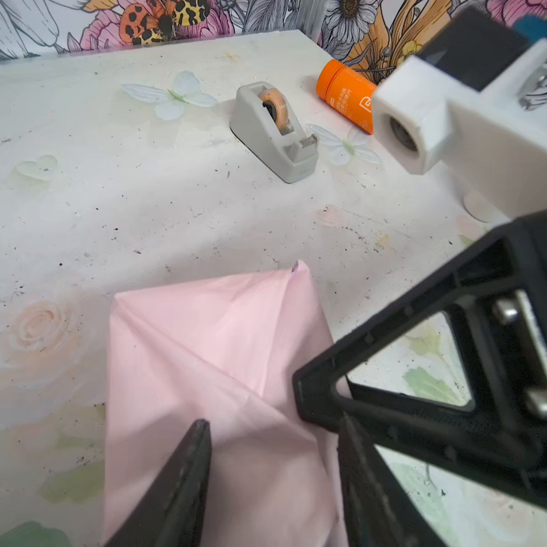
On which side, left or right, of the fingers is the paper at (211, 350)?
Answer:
Left!
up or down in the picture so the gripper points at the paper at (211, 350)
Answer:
Up from the camera's view.
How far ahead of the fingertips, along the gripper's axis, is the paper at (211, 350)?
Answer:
2.5 centimeters more.
